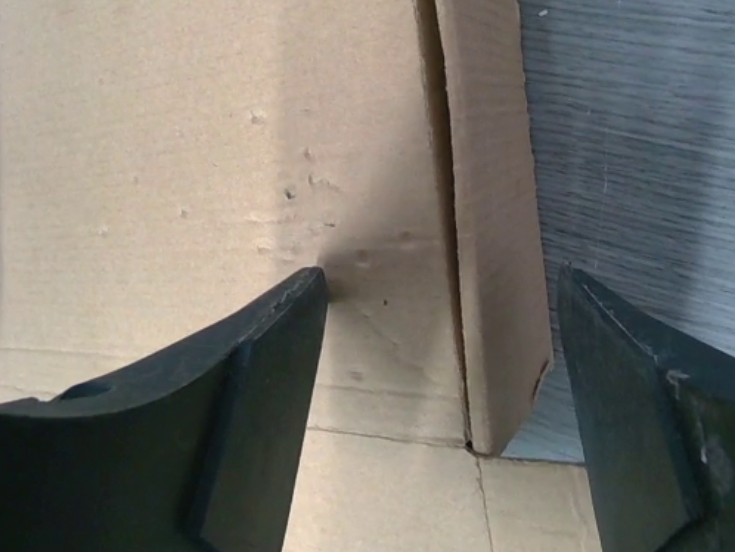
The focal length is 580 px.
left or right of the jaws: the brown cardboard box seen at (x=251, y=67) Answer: left
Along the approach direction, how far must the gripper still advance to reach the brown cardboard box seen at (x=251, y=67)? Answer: 1.5 inches
